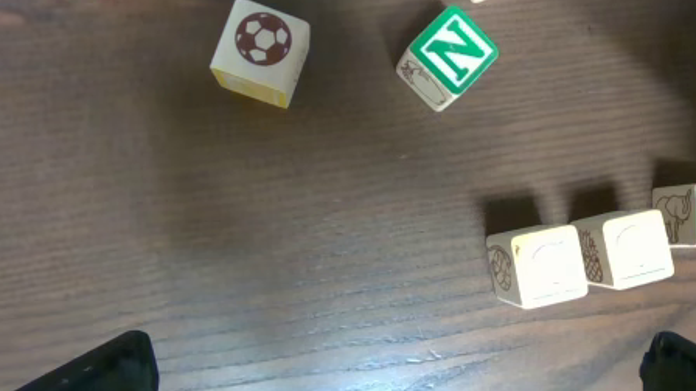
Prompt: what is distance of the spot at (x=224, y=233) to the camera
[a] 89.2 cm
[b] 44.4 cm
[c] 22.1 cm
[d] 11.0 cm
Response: c

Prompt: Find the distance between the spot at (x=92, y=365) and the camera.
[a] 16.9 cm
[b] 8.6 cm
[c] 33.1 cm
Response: b

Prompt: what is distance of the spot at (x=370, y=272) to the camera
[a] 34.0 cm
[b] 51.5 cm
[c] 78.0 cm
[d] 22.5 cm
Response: d

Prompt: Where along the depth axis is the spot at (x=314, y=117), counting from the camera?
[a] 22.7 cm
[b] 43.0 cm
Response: a

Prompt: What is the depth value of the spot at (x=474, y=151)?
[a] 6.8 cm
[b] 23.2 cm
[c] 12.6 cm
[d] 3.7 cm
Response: b

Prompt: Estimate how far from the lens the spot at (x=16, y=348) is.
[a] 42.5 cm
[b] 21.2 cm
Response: b

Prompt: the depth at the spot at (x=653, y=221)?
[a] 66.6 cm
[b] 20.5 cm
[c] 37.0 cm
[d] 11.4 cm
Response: b

